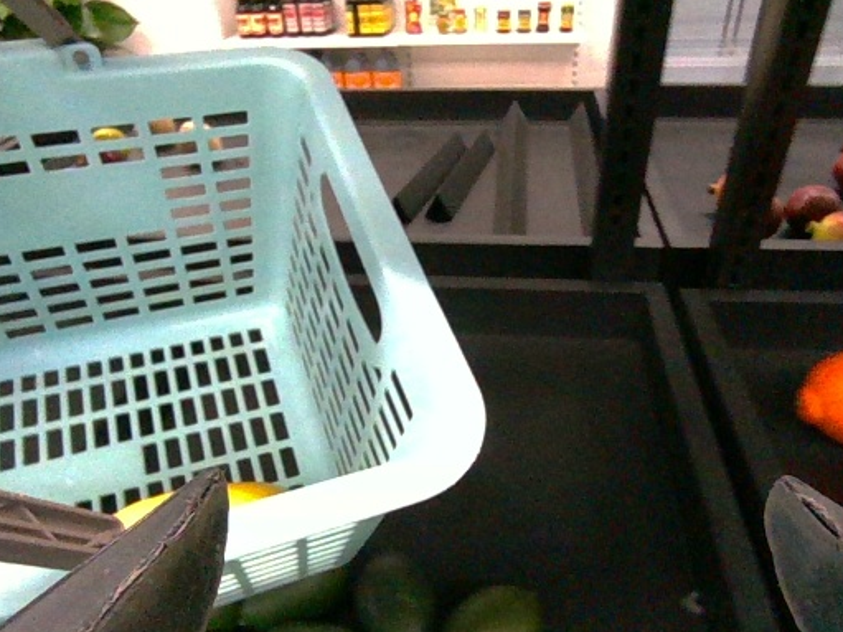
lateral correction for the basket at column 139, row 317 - Left.
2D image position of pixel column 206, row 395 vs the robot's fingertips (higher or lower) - Higher.
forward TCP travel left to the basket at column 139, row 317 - 33.7 centimeters.
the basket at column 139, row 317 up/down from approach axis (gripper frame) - 14.4 centimeters down.
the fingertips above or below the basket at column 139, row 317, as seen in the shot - Below.
